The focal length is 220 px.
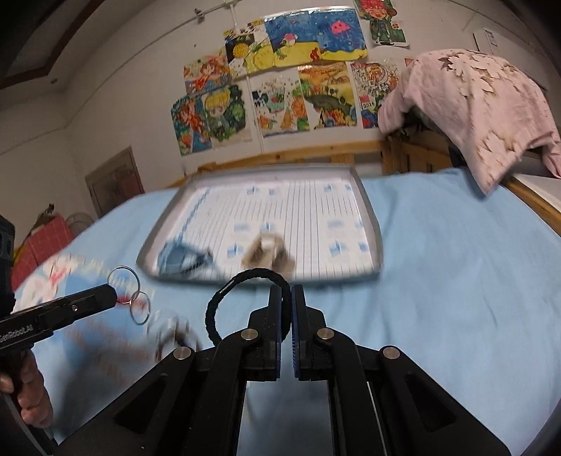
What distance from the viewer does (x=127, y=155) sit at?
129.1 cm

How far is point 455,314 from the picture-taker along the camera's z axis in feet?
0.43

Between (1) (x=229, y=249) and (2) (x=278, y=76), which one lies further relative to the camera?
(2) (x=278, y=76)

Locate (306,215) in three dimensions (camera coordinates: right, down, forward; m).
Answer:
(0.038, -0.035, 0.343)

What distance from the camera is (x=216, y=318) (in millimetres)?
225

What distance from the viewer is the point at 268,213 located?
1.183ft

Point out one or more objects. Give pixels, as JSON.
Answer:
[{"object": "black braided hair tie", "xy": [224, 298]}, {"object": "rings", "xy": [132, 293]}, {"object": "pink garment", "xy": [470, 105]}]

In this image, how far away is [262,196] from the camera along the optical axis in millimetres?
396

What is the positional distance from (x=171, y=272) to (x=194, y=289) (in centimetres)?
4.0

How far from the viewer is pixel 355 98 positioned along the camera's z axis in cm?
89.9

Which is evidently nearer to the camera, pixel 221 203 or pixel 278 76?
pixel 221 203

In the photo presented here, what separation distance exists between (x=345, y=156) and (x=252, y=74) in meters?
0.68

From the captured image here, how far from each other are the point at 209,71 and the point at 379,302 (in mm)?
1363

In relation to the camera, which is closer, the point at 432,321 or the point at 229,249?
the point at 432,321

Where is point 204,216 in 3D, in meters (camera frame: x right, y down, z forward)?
(-0.142, -0.038, 0.375)

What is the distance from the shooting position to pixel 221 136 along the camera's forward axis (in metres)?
1.13

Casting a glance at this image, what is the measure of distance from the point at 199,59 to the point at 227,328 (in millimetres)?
1407

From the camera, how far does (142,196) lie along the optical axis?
503 millimetres
